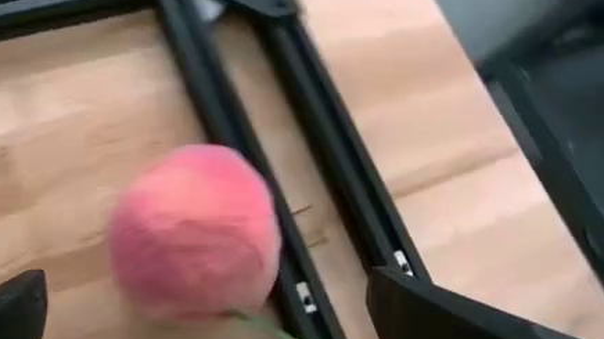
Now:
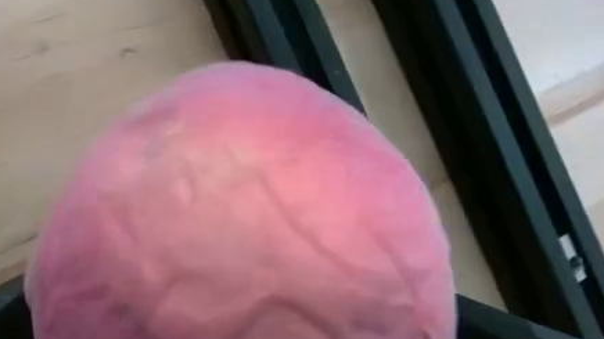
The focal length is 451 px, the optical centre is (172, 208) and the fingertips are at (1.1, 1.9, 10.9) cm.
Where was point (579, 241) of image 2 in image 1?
[407, 255]
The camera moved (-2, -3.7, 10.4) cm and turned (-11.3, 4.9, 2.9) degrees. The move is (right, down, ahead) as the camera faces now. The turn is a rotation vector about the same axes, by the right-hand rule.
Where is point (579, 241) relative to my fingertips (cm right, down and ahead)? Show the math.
In image 1: (407, 255)
Lens distortion: small
With the camera's turn undone = (407, 255) rotated by (11.3, -4.9, -2.9) degrees = (360, 155)
Shift in x = 360 - 579 = -219 px
Pixels from centre = 360 - 172 = 188 px
Depth = (focal length × move right - pixels from centre × move ahead) / shift = (451 × (-2) - 188 × 10.4) / (-219) = (-902 - 1955.2) / (-219) = -2857.2 / (-219) = 13.0 cm
Right of the camera ≈ 11.9 cm
Down from the camera ≈ 1.0 cm
Offset = (right, down, depth) - fingertips = (11.9, 1.0, 13.0) - (1.1, 1.9, 10.9) = (10.8, -0.9, 2.1) cm
If I closed now, would that point be between the fingertips? no
